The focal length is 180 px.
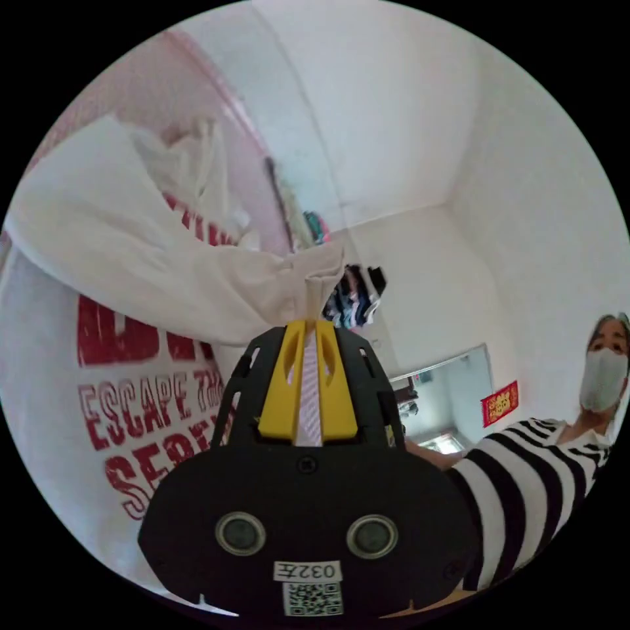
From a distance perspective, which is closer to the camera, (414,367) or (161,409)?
(161,409)

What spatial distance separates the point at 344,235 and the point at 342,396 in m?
2.313

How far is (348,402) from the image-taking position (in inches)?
2.82

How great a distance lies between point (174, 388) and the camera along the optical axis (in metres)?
0.141

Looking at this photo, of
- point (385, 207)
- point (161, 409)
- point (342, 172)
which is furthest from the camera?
point (385, 207)

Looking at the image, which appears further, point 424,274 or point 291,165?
point 424,274

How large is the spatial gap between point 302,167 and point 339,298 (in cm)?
118.4

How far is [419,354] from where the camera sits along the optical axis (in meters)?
1.710

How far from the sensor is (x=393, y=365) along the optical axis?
5.850 feet

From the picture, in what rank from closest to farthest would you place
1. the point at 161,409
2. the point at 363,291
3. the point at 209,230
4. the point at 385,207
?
the point at 161,409, the point at 209,230, the point at 363,291, the point at 385,207

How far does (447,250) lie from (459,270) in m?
0.271

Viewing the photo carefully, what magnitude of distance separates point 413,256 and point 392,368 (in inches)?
49.01

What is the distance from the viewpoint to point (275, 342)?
10.0cm

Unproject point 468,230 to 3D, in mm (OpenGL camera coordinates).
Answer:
(1801, 1089, -1584)

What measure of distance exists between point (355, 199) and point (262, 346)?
6.842 feet

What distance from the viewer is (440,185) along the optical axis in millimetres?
1451

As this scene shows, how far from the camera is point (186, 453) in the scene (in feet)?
0.386

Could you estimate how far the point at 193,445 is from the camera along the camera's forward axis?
0.129m

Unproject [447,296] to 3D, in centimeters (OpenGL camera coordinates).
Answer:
(139.4, 26.7, -168.6)

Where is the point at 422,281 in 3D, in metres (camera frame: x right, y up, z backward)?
(1.132, 0.431, -1.781)

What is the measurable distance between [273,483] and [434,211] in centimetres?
272.8

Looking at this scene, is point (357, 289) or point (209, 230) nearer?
point (209, 230)

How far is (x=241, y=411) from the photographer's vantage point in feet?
0.214
